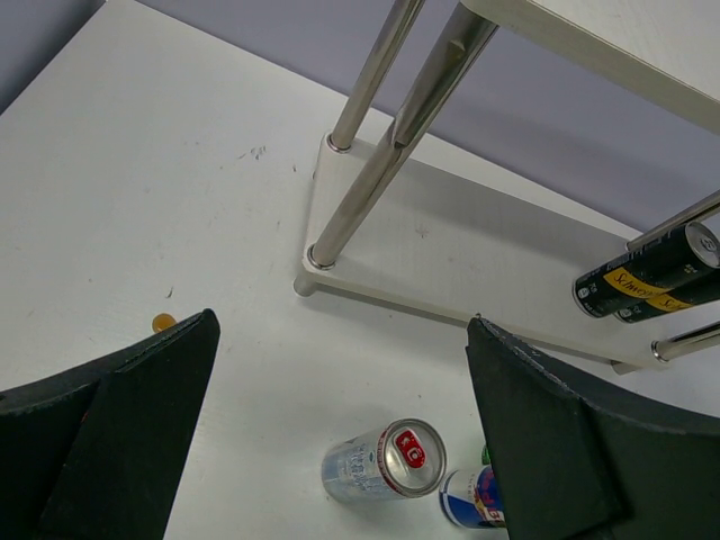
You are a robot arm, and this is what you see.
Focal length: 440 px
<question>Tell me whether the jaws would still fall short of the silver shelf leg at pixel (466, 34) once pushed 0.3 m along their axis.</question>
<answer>No</answer>
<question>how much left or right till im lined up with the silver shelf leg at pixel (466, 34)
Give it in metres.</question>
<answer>0.059 m to the right</answer>
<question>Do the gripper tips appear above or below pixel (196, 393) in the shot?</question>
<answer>Above</answer>
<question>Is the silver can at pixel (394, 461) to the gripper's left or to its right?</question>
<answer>Right</answer>
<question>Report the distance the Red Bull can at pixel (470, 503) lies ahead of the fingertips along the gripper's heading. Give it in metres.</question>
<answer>~0.010 m</answer>
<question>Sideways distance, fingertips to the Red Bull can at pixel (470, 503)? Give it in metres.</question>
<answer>0.107 m to the right</answer>
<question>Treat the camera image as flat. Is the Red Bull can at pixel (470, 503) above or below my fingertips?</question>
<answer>Below</answer>
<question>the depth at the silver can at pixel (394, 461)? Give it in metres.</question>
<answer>~0.300 m</answer>
